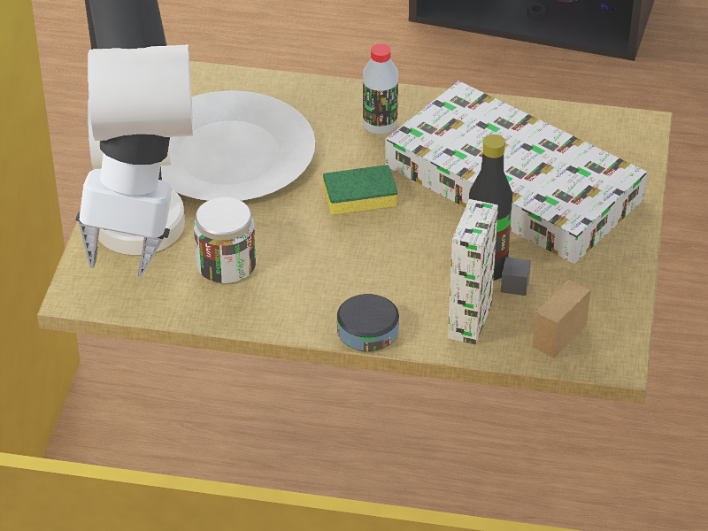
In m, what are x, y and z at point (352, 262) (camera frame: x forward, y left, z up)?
(2.839, 0.002, 0.004)

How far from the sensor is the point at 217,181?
2.964m

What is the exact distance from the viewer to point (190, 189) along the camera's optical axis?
115.52 inches

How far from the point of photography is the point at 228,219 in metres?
2.761

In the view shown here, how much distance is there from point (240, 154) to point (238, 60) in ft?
4.750

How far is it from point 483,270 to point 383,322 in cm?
15.9

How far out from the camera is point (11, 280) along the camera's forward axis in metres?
3.252

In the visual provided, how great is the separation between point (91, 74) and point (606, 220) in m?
0.971

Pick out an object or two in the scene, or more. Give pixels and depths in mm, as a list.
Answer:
- bottle (380, 91): 2997 mm
- plate (239, 147): 3023 mm

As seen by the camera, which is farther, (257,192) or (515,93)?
(515,93)

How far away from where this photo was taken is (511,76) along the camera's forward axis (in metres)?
4.384

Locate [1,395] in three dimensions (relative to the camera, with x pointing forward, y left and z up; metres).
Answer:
(3.268, 0.580, -0.213)

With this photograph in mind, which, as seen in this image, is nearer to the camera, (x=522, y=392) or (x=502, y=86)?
(x=522, y=392)

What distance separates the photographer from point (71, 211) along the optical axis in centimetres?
405.4

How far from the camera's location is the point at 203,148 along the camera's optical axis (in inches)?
118.96

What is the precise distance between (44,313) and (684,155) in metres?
1.838

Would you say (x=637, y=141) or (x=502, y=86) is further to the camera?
(x=502, y=86)

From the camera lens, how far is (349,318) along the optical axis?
2.706 m
